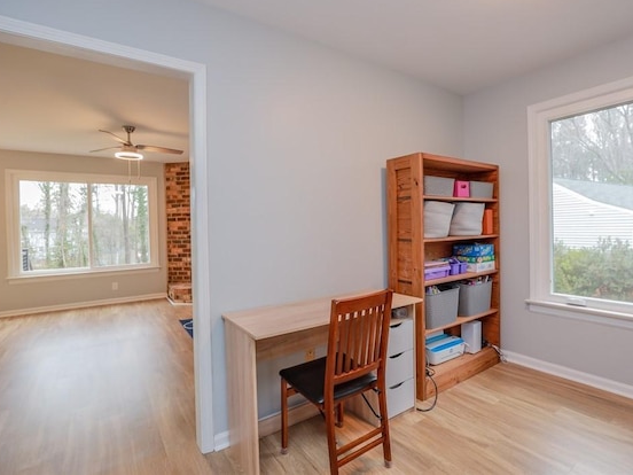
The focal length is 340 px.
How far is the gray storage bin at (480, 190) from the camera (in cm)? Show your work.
Opposite edges: (469, 189), (493, 189)
Real size ≈ 21.2 cm
Size in the image = 493 − 469 = 24 px
Depth = focal length × real size / size in the image = 340 × 21.2 / 24 = 300.3 cm
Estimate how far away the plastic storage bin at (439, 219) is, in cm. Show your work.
Opposite edges: (439, 201), (439, 238)
Real size ≈ 28.7 cm
Size in the image = 238 − 201 = 37 px
Depth = focal length × real size / size in the image = 340 × 28.7 / 37 = 263.7 cm
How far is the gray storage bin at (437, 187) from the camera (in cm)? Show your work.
Opposite edges: (423, 185), (454, 188)
Real size ≈ 23.6 cm
Size in the image = √((454 − 423)² + (188 − 185)²) = 31 px
Depth = focal length × real size / size in the image = 340 × 23.6 / 31 = 258.8 cm
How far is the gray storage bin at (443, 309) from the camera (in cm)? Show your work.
Opposite edges: (441, 285), (441, 326)
Real size ≈ 32.6 cm
Size in the image = 326 − 285 = 41 px
Depth = focal length × real size / size in the image = 340 × 32.6 / 41 = 270.3 cm
